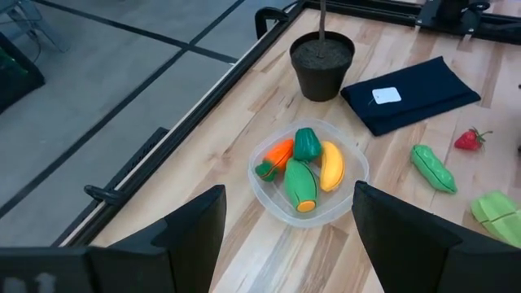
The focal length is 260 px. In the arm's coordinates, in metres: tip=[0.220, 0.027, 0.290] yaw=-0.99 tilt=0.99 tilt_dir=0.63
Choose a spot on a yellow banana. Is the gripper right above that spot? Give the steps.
Yellow banana: at (334, 168)
Spot straight below the gripper: below the image
Gap right in the image ≈ 0.082 m
Gap up in the image ≈ 0.178 m
Image right, in the arm's axes = (cos(yaw), sin(yaw)) = (cos(-0.99), sin(-0.99)) = (0.549, -0.836)
Image up, in the arm's axes = (-sin(yaw), cos(yaw)) = (0.836, 0.549)
Move = gap right × image right + gap up × image up = 0.082 × (0.549, -0.836) + 0.178 × (0.836, 0.549) = (0.194, 0.029) m
Target = tip + move = (0.220, 0.027) + (0.194, 0.029) = (0.414, 0.056) m
Length of the move = √(0.194² + 0.029²) = 0.196 m
Lined up (within 0.02 m)? 0.196 ≥ 0.02, so no
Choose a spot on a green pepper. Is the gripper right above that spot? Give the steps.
Green pepper: at (427, 163)
Spot straight below the gripper: below the image
Gap right in the image ≈ 0.231 m
Gap up in the image ≈ 0.181 m
Image right, in the arm's axes = (cos(yaw), sin(yaw)) = (cos(-0.99), sin(-0.99)) = (0.549, -0.836)
Image up, in the arm's axes = (-sin(yaw), cos(yaw)) = (0.836, 0.549)
Move = gap right × image right + gap up × image up = 0.231 × (0.549, -0.836) + 0.181 × (0.836, 0.549) = (0.278, -0.094) m
Target = tip + move = (0.220, 0.027) + (0.278, -0.094) = (0.498, -0.067) m
Length of the move = √(0.278² + (-0.094)²) = 0.293 m
Lined up (within 0.02 m)? 0.293 ≥ 0.02, so no
